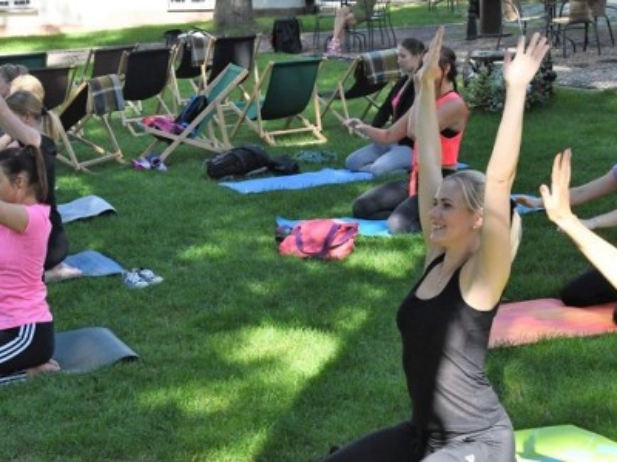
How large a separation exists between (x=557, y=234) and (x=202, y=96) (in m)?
4.51

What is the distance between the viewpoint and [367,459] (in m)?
4.25

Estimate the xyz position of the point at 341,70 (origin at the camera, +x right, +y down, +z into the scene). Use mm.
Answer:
(466, -2268, 16698)

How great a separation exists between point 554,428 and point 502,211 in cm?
147

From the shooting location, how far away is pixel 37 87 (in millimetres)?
7574

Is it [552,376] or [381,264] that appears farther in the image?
[381,264]

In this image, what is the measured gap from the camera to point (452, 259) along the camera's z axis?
410cm

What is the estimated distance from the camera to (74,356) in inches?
230

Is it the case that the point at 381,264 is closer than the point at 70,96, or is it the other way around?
the point at 381,264

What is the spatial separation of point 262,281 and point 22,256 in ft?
6.86

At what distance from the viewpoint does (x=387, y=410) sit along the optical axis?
17.0 ft

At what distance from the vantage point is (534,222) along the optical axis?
8.41m

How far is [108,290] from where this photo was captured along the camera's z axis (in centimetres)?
705

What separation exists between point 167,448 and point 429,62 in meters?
1.88

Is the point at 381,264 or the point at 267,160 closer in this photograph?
the point at 381,264

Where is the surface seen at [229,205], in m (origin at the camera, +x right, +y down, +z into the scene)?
(-0.62, -0.20, 9.29)

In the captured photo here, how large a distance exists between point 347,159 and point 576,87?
14.3 feet

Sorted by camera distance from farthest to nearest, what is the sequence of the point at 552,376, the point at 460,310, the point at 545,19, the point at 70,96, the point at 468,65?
1. the point at 545,19
2. the point at 468,65
3. the point at 70,96
4. the point at 552,376
5. the point at 460,310

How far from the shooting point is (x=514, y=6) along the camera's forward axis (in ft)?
59.1

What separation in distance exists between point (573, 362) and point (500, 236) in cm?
209

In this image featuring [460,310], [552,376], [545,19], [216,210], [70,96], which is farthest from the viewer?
[545,19]

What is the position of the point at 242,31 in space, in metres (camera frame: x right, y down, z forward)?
(-1.19, -3.64, 21.56)

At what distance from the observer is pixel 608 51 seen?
1704 centimetres
